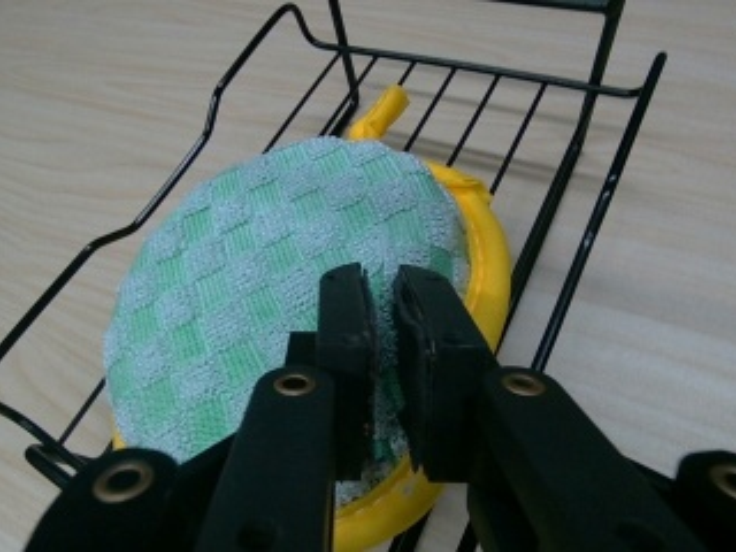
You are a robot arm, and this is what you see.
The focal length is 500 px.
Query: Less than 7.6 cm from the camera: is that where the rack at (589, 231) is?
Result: no
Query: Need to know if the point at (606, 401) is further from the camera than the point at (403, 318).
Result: yes
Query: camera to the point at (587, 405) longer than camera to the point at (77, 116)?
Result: no
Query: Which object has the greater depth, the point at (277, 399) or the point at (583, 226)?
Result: point at (583, 226)
